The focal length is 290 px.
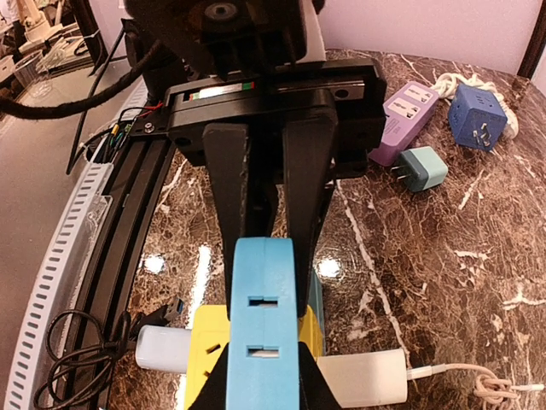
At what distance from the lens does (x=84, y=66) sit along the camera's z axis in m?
0.567

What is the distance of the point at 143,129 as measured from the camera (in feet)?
1.183

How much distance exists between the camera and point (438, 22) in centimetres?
44.0

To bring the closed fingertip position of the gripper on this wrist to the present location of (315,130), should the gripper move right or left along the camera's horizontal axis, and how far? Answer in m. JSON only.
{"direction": "right", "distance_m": 0.018}

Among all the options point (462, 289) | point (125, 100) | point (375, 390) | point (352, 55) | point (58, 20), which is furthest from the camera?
point (58, 20)

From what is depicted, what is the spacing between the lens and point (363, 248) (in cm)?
24.7

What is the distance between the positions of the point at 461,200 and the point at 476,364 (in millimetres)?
170

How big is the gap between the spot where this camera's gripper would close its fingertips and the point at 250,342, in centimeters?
3.7

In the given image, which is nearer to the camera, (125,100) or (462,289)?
(462,289)

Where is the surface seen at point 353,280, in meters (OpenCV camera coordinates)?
(0.074, 0.062, 0.230)

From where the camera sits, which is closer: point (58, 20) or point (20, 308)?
point (20, 308)

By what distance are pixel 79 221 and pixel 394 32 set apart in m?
0.621

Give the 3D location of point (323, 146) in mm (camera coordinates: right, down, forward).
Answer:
(22, -22, 104)

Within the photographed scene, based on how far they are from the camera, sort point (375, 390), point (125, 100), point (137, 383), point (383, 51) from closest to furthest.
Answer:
point (375, 390) → point (137, 383) → point (125, 100) → point (383, 51)

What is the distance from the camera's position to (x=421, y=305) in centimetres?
21.0

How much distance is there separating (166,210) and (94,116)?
26.7 cm

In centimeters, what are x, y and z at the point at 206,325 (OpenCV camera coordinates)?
(-2.7, 5.6, 12.9)

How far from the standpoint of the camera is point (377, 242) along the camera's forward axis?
250 mm

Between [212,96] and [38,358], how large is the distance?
282 millimetres

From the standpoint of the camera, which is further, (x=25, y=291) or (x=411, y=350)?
(x=25, y=291)

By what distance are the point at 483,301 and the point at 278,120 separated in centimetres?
24.2

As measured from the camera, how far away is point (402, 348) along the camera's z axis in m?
0.192

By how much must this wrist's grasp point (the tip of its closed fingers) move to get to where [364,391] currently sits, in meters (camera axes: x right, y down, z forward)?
(0.044, 0.030, 0.013)

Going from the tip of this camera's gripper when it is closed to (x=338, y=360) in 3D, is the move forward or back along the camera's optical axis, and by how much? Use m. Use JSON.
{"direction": "forward", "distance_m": 0.022}

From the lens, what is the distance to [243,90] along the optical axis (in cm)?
11.5

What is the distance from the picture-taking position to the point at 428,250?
0.783 feet

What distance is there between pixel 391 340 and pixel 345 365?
0.359 ft
